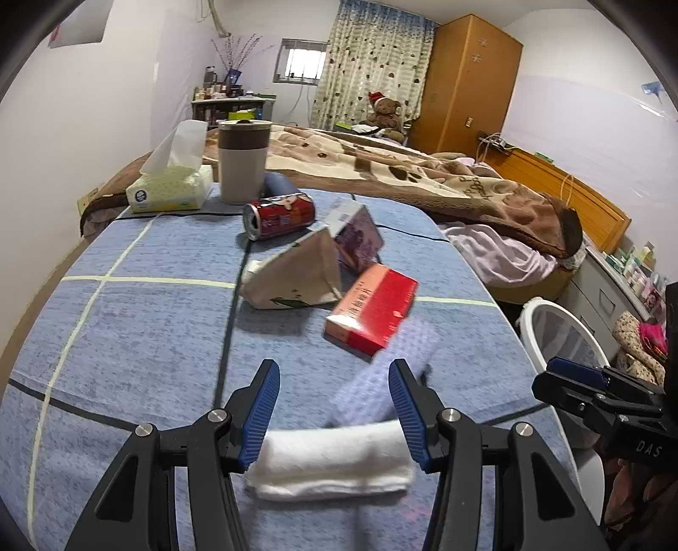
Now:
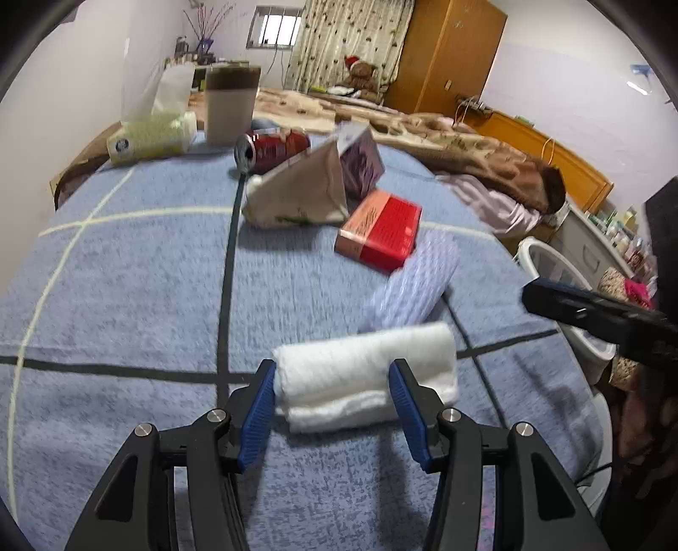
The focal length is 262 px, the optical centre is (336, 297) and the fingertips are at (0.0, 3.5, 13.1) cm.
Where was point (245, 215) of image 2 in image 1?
[243, 296]
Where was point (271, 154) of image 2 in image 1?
[276, 223]
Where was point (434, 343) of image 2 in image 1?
[389, 442]
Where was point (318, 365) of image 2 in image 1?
[279, 454]
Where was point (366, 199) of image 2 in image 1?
[361, 277]
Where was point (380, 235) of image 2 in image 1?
[366, 321]
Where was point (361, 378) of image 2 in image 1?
[315, 468]
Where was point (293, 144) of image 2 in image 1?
[298, 212]
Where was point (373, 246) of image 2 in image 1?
[358, 331]
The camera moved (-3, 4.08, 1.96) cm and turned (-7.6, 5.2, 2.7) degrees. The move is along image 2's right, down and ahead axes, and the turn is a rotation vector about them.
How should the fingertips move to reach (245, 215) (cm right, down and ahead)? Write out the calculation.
In image 1: (243, 296)
Lens distortion: too large to triangulate
Depth by eye: about 19.2 cm
Right of the camera: about -7.2 cm
Down from the camera: about -6.6 cm
From the fingertips = (right, down, depth) - fingertips = (-7.2, -6.6, 19.2) - (0.0, 3.5, 13.1) = (-7.2, -10.1, 6.1) cm
Between the fingers? no
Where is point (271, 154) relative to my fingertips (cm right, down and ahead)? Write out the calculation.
In image 1: (276, 223)
Lens distortion: too large to triangulate
Depth by eye: about 25.9 cm
Right of the camera: about -7.4 cm
Down from the camera: about -16.4 cm
From the fingertips = (right, down, depth) - fingertips = (-7.4, -16.4, 25.9) - (0.0, 3.5, 13.1) = (-7.4, -19.9, 12.8) cm
Between the fingers? no
